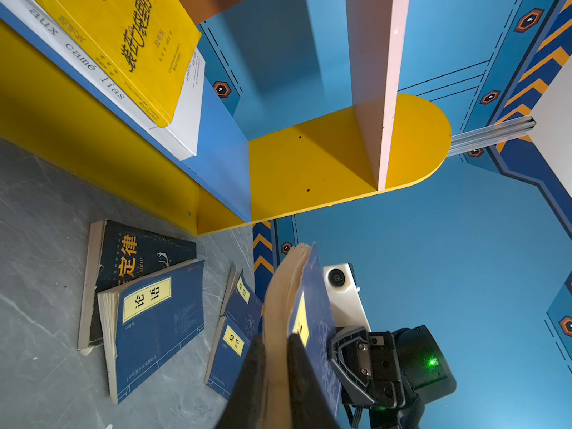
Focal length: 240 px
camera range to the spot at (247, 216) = 48.3 cm
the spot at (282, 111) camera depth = 65.8 cm
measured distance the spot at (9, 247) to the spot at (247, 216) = 32.2 cm
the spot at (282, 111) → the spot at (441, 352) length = 58.8 cm
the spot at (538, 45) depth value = 57.8 cm
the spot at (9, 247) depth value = 23.6 cm
